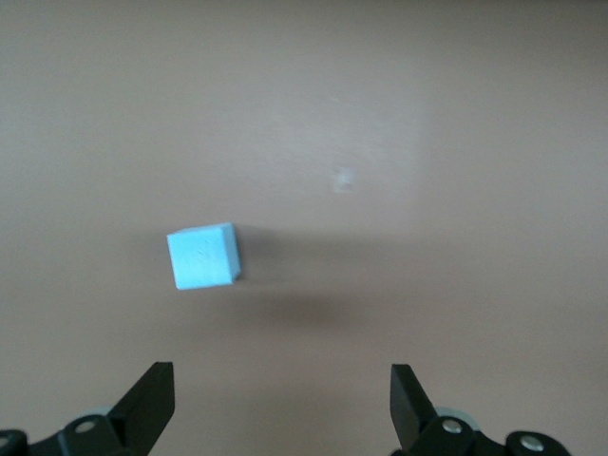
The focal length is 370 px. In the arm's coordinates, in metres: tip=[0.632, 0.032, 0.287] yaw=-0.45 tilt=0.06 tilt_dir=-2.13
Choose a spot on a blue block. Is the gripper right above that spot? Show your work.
Blue block: at (203, 252)
Spot straight below the gripper: (300, 247)
Gap right in the image ≈ -0.103 m
Gap up in the image ≈ 0.008 m
Image right, in the arm's axes = (cos(yaw), sin(yaw)) = (cos(-0.45), sin(-0.45)) = (0.900, -0.435)
Image up, in the arm's axes = (-sin(yaw), cos(yaw)) = (0.435, 0.900)
Move = gap right × image right + gap up × image up = -0.103 × (0.900, -0.435) + 0.008 × (0.435, 0.900) = (-0.089, 0.052) m
New position = tip + move = (0.632, 0.032) + (-0.089, 0.052) = (0.543, 0.084) m
Length of the move = √((-0.089)² + 0.052²) = 0.103 m
Lined up (within 0.02 m)? 0.103 ≥ 0.02, so no
